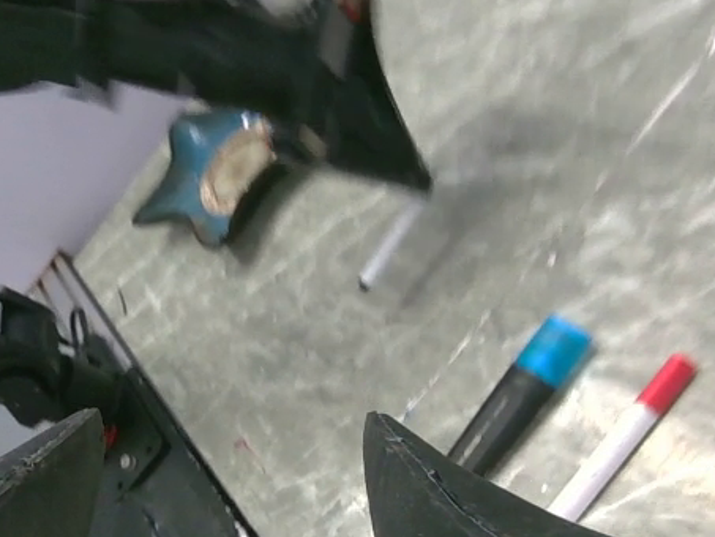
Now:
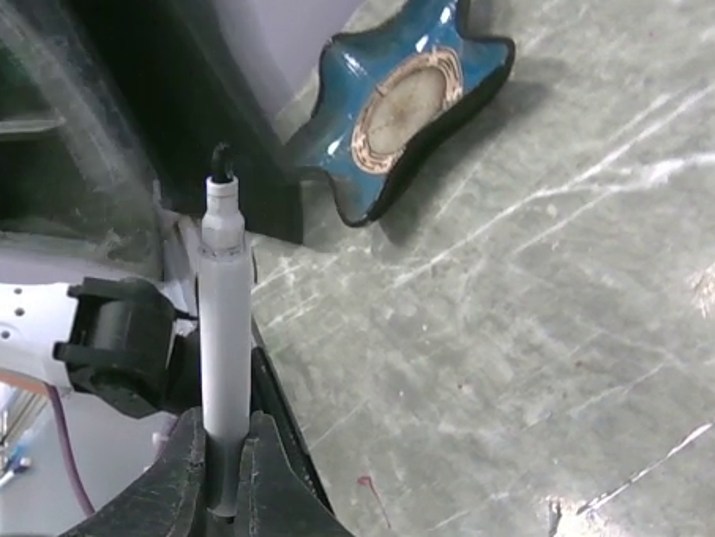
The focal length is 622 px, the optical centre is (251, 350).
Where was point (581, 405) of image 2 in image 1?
[392, 345]
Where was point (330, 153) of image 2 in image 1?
[185, 203]
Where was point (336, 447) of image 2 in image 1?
[213, 425]
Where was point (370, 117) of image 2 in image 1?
[213, 174]
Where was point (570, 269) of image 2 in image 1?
[374, 259]
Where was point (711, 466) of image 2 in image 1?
[474, 363]
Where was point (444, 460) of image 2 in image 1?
[301, 409]
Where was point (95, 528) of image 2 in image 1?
on the gripper
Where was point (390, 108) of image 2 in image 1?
[230, 166]
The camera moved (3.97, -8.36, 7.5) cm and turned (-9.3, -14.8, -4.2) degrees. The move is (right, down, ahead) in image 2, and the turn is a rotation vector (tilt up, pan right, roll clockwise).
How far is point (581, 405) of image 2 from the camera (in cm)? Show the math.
Same point in image 1: (392, 345)
Lens distortion: small
With the camera's turn undone = (392, 345) rotated by (9.3, 14.8, 4.2) degrees = (583, 255)
Disparity in y = 255 - 405 = -150 px
Pixels from centre = 255 - 350 = -95 px
Depth = (focal length * move down - pixels from centre * move ahead) / disparity = (622 * (-8.36) - (-95) * 7.5) / (-150) = (-5199.92 - (-712.5)) / (-150) = -4487.42 / (-150) = 29.9 cm
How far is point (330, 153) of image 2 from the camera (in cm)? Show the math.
Same point in image 1: (185, 203)
Lens distortion: small
With the camera's turn undone = (185, 203) rotated by (9.3, 14.8, 4.2) degrees = (363, 90)
Disparity in y = 90 - 153 = -63 px
Pixels from centre = 90 - 350 = -260 px
Depth = (focal length * move down - pixels from centre * move ahead) / disparity = (622 * (-8.36) - (-260) * 7.5) / (-63) = (-5199.92 - (-1950)) / (-63) = -3249.92 / (-63) = 51.6 cm
